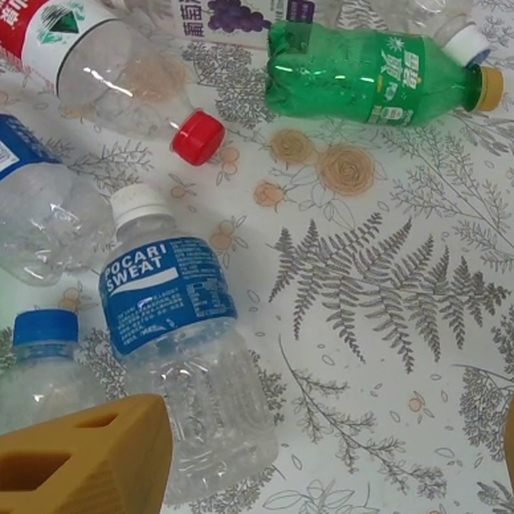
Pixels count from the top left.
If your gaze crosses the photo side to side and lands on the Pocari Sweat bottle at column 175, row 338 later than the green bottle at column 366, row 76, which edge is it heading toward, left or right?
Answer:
Left.
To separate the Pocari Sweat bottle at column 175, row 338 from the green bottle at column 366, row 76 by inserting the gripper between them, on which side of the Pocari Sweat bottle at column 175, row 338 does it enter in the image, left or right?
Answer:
Right.
